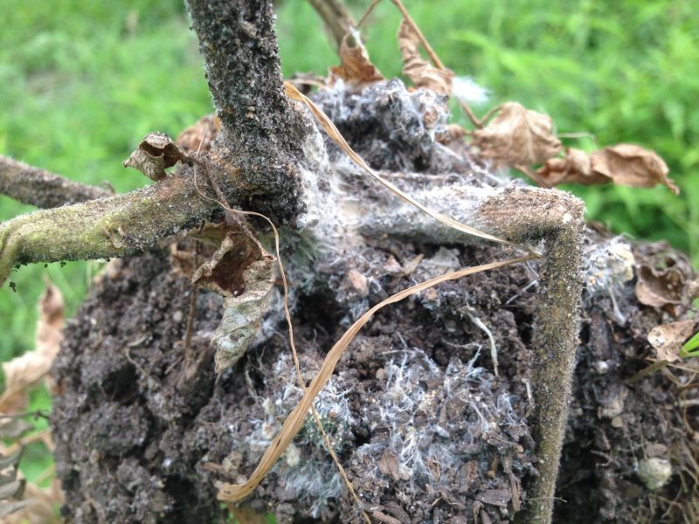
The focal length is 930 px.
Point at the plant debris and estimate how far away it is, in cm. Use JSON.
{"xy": [609, 167], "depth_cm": 30.7}
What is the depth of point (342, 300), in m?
0.265
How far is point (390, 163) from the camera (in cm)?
29.3
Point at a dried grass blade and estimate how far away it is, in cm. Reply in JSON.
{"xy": [328, 370], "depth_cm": 23.8}
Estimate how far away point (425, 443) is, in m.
0.243
